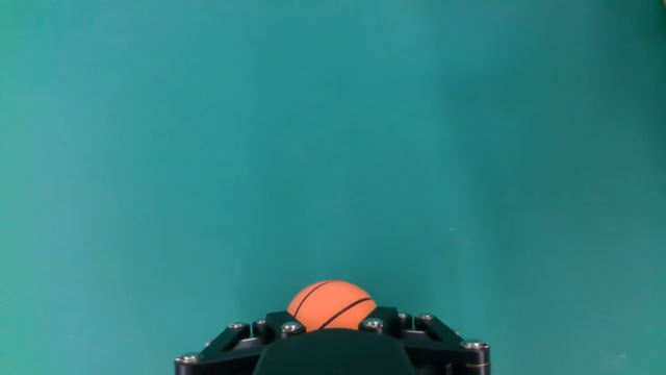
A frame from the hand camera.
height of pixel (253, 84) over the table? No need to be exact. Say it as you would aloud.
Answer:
Zero centimetres.
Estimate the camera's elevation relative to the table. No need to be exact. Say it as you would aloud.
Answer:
Thirty-six centimetres.
